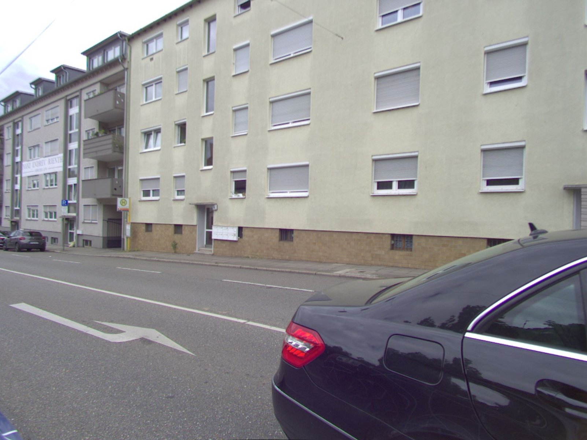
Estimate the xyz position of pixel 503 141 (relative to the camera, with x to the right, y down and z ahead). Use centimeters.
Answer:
(609, -221, 1105)

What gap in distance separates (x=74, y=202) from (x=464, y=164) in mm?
27910

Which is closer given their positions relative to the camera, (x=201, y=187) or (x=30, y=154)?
(x=201, y=187)

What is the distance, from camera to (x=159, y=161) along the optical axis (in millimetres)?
20991

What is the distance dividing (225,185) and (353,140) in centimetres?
689

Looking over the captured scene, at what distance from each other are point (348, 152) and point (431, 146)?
9.66ft

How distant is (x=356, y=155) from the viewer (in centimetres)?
1372

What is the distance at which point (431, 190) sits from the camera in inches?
478

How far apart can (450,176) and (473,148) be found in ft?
3.28

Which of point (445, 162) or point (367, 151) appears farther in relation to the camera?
point (367, 151)

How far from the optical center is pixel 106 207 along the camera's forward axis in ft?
82.5

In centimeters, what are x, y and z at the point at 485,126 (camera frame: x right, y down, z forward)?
(571, -272, 1133)

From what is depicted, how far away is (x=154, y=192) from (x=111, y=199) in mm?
4597

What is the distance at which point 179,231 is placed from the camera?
1985 cm

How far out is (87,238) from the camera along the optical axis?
86.1 ft

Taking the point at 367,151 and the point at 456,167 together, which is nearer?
the point at 456,167

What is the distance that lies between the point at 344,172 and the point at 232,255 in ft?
22.4

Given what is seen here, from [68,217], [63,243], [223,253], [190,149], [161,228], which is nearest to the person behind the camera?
[223,253]

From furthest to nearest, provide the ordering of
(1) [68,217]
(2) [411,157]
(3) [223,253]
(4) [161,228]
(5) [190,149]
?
1. (1) [68,217]
2. (4) [161,228]
3. (5) [190,149]
4. (3) [223,253]
5. (2) [411,157]

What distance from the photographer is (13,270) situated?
12027 mm

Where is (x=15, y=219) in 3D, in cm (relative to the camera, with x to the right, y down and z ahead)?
(-2846, -7, 3576)

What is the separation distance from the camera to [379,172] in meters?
13.3

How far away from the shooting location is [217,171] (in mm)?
18046
